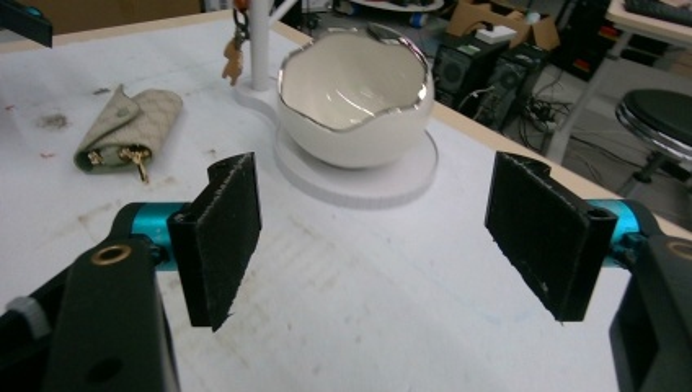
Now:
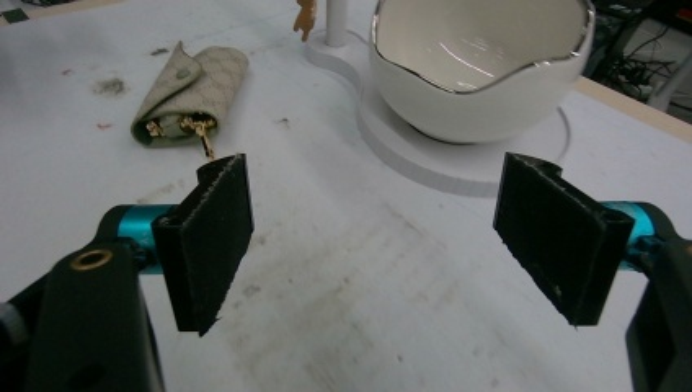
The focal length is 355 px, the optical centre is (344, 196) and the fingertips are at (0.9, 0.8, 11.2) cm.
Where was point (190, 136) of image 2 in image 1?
[127, 164]
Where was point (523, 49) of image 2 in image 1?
[395, 97]
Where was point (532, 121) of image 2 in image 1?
[401, 151]
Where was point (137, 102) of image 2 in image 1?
[80, 135]
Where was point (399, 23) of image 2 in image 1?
[305, 75]
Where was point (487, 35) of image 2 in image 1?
[371, 86]
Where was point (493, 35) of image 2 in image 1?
[376, 86]
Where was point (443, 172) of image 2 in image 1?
[335, 191]
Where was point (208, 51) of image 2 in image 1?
[146, 93]
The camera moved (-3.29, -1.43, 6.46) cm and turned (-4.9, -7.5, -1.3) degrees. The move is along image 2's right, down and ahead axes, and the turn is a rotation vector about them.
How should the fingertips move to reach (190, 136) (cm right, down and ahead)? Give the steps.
In image 1: (127, 164)
Lens distortion: small
Without the rotation = (127, 164) rotated by (4.9, 7.5, 1.3) degrees = (185, 132)
Parallax in x = 185 - 190 = -5 px, too small to triangulate
Depth ≈ 25.4 cm
Right of the camera = (x - centre x) × depth / focal length = (190 - 344) × 25.4 / 355 = -11.0 cm
Down from the camera = (y - centre y) × depth / focal length = (136 - 196) × 25.4 / 355 = -4.3 cm
From the fingertips = (right, down, depth) - fingertips = (-11.0, -4.3, 25.4) - (0.9, 0.8, 11.2) = (-11.9, -5.1, 14.2) cm
Would closing now pinch that exact spot? no
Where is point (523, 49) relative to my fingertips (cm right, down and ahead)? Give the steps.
In image 1: (395, 97)
Lens distortion: small
Without the rotation = (395, 97) rotated by (4.9, 7.5, 1.3) degrees = (449, 62)
Parallax in x = 449 - 523 = -74 px
Pixels from centre = 449 - 344 = 105 px
Depth = (focal length × move right - pixels from centre × move ahead) / parallax = (355 × (-3.29) - 105 × 6.46) / (-74) = (-1167.95 - 678.3) / (-74) = -1846.25 / (-74) = 24.9 cm
Right of the camera = (x - centre x) × depth / focal length = (523 - 344) × 24.9 / 355 = 12.6 cm
Down from the camera = (y - centre y) × depth / focal length = (49 - 196) × 24.9 / 355 = -10.3 cm
From the fingertips = (right, down, depth) - fingertips = (12.6, -10.3, 24.9) - (0.9, 0.8, 11.2) = (11.7, -11.1, 13.7) cm
Would closing now pinch that exact spot? no
